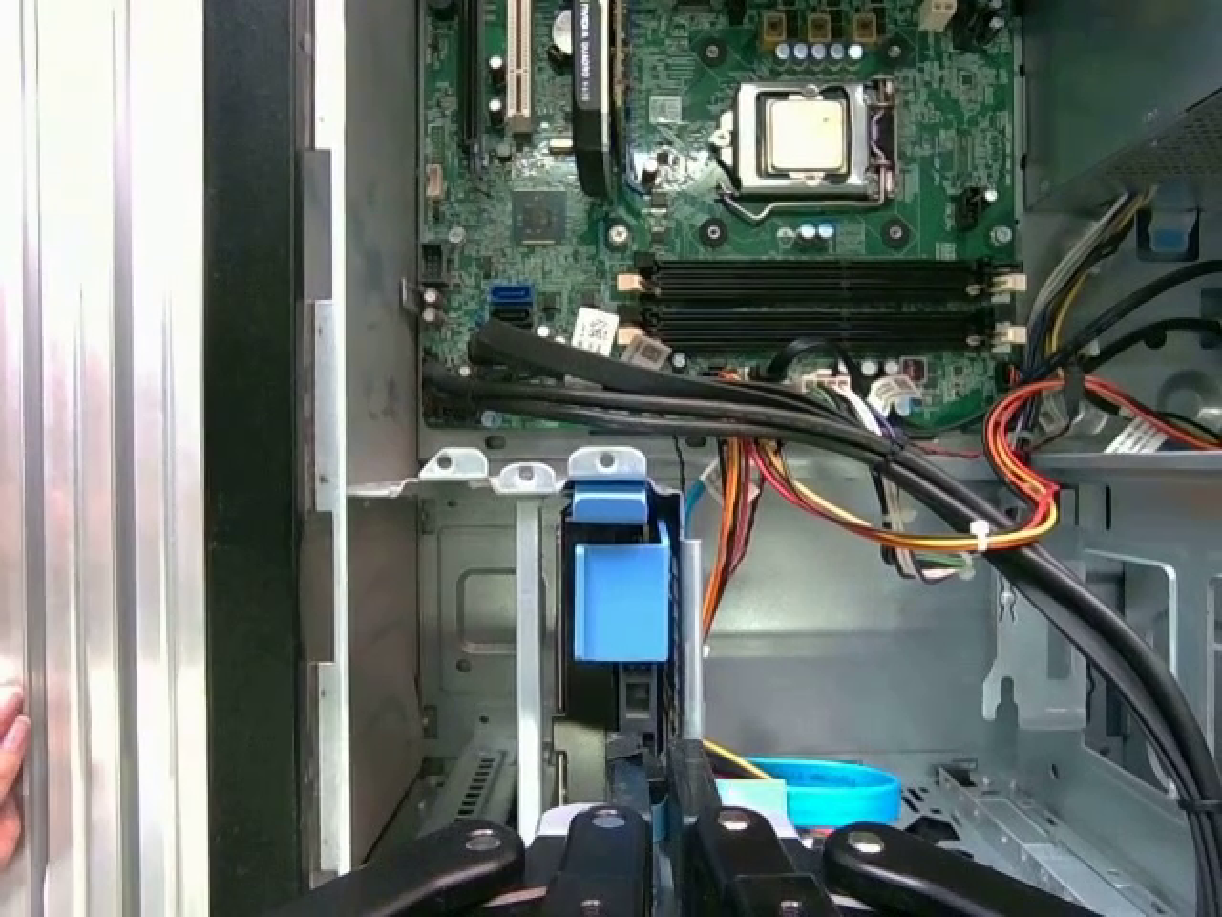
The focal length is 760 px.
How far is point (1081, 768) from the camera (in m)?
0.274
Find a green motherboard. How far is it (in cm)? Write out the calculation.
Position in the image: (510, 218)
Edges: (422, 184), (1012, 184)
Span in pixels = 1012 - 422 = 590 px
True span ≈ 24.4 cm
Depth = focal length · true span / span in pixels = 760 · 24.4 / 590 = 31.4 cm
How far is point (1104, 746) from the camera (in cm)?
30.7
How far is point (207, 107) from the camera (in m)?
0.151
